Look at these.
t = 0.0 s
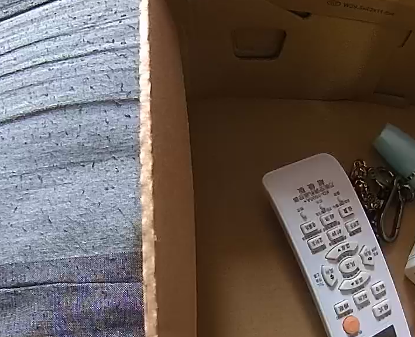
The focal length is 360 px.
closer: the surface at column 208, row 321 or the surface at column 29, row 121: the surface at column 208, row 321
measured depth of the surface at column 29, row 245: 196 mm
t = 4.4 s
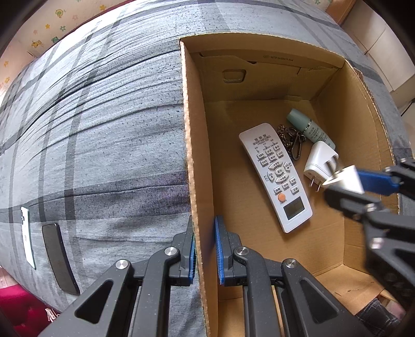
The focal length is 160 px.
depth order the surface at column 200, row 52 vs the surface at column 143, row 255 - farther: the surface at column 143, row 255
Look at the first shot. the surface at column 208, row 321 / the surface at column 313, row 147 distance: 126 mm
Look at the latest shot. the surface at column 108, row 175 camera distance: 207 mm
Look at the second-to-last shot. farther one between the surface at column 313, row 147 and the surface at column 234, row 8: the surface at column 313, row 147
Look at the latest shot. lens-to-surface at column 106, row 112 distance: 227 mm
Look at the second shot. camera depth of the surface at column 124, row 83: 236 mm
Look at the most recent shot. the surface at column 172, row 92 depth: 222 mm
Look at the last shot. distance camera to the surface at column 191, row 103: 102 mm
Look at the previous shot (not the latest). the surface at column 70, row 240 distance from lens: 198 mm
